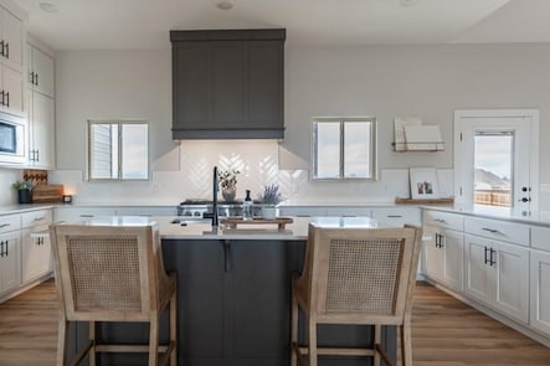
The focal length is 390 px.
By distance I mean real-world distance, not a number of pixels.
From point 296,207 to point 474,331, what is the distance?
81.4 inches

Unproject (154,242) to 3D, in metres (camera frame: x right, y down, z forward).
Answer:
(-0.58, 0.28, 1.82)

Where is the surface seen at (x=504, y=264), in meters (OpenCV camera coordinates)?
(1.77, 0.64, 3.30)

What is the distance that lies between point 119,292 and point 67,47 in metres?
4.15

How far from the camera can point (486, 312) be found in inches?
145

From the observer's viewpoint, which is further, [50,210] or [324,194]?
[324,194]

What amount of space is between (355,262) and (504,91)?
4.51 metres

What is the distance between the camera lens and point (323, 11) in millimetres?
3987

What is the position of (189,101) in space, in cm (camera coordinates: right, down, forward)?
(-98, -93, 438)

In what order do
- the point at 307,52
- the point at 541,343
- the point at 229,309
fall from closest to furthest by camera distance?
the point at 229,309, the point at 541,343, the point at 307,52

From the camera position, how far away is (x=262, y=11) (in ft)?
12.9

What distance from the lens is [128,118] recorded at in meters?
4.91

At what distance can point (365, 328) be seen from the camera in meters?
2.40

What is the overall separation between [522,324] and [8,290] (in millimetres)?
4361

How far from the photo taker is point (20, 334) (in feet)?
9.13

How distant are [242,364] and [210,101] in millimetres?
2920

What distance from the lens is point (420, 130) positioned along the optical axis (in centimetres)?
511

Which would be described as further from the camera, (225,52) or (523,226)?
(225,52)

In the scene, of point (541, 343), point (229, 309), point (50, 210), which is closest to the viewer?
point (229, 309)

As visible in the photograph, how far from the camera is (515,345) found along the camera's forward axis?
3036mm

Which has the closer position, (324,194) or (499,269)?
(499,269)

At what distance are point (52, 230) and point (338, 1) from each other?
3240 millimetres

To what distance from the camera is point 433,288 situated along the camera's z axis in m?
4.56
